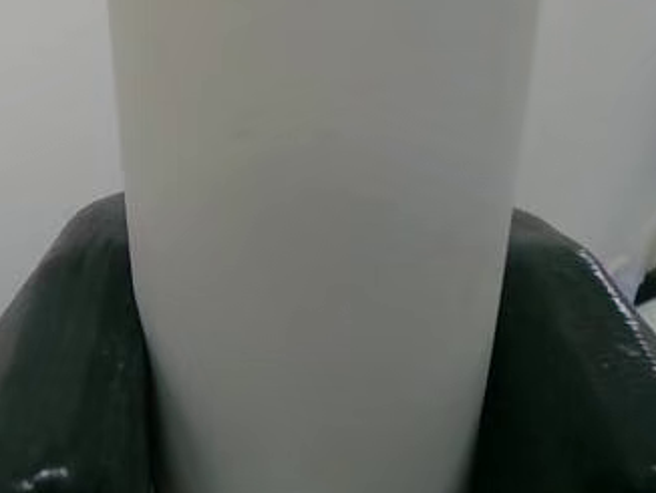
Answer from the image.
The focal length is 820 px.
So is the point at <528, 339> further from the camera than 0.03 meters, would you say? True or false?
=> True.
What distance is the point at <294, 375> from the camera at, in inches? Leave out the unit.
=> 2.5
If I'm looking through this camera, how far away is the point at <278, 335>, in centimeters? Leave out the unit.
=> 6.2
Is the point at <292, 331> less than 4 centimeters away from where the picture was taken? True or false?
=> False.
